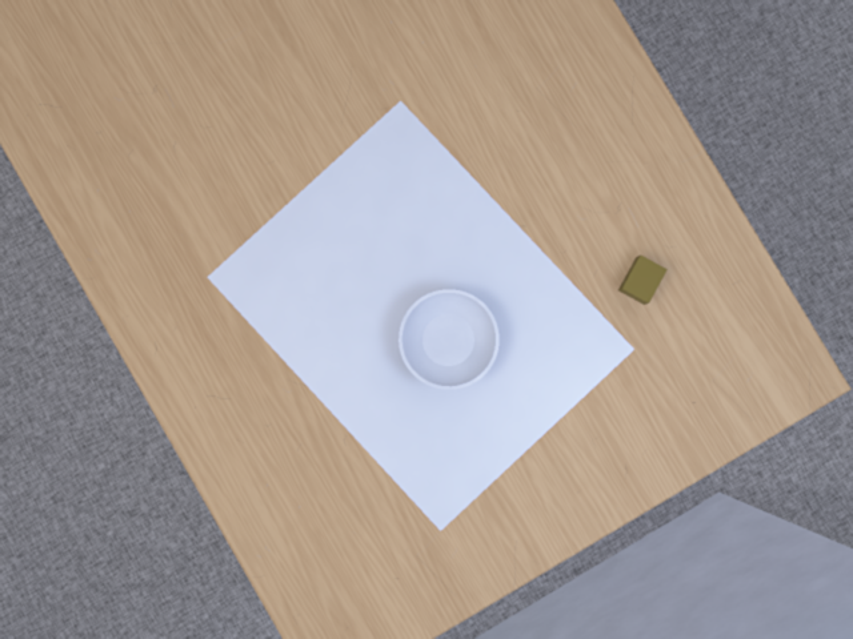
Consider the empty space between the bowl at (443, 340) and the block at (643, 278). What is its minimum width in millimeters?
130
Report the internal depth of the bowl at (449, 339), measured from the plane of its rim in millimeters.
24
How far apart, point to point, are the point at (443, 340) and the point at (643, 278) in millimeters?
207
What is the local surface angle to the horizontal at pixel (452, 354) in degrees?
0
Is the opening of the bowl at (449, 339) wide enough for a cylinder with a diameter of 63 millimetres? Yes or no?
yes
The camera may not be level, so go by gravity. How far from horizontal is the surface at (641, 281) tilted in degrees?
0
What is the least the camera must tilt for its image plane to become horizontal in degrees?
3
